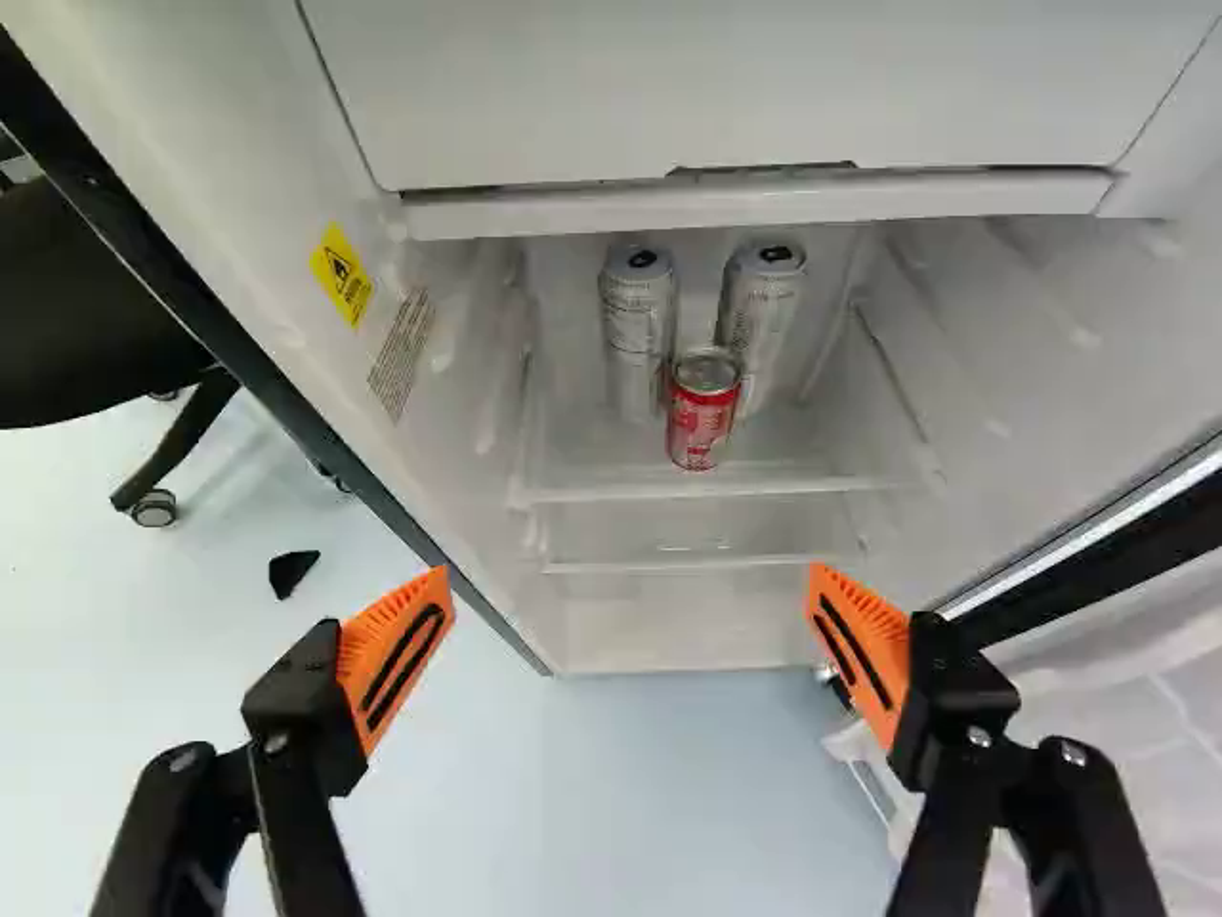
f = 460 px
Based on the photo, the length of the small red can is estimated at 11 centimetres.
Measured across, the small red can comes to 5 centimetres.
